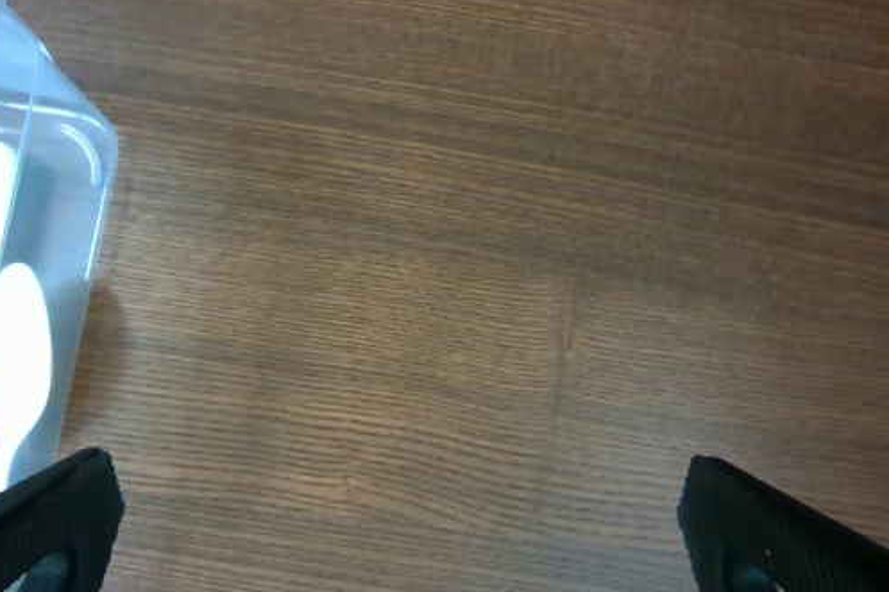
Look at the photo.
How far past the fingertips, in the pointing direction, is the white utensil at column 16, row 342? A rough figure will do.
0.10m.

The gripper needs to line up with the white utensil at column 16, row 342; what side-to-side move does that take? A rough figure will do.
0.13m to the left.

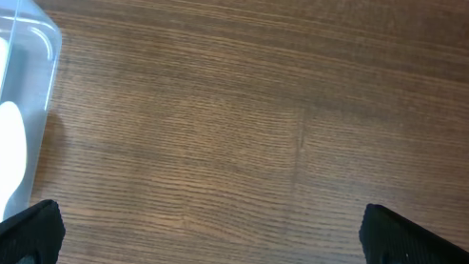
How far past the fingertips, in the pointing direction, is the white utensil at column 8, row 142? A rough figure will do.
0.10m.

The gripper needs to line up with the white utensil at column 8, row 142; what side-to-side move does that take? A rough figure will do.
0.13m to the left.

